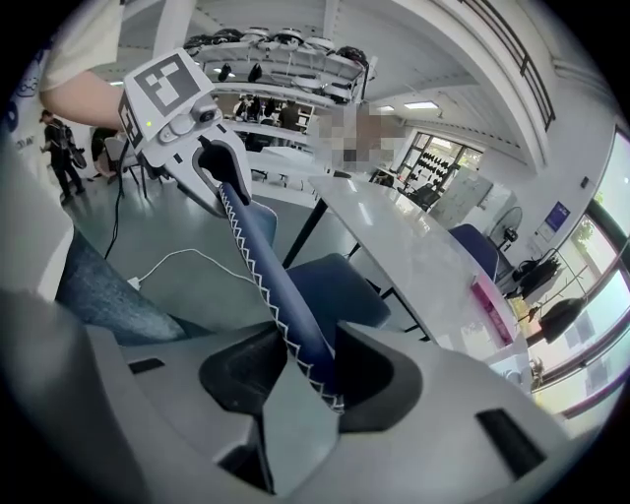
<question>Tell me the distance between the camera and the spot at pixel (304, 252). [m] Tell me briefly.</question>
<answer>Roughly 1.30 meters from the viewpoint.</answer>
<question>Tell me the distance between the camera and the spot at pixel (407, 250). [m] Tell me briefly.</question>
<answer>Roughly 0.35 meters from the viewpoint.</answer>
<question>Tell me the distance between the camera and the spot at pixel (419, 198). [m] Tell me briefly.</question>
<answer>Roughly 3.11 meters from the viewpoint.</answer>
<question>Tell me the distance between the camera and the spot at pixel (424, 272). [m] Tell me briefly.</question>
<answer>Roughly 0.31 meters from the viewpoint.</answer>
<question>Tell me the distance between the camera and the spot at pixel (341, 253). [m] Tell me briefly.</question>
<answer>Roughly 1.41 meters from the viewpoint.</answer>
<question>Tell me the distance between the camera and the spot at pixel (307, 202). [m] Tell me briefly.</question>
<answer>Roughly 2.16 meters from the viewpoint.</answer>
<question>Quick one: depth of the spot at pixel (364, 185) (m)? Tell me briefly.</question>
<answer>Maybe 0.65 meters.</answer>
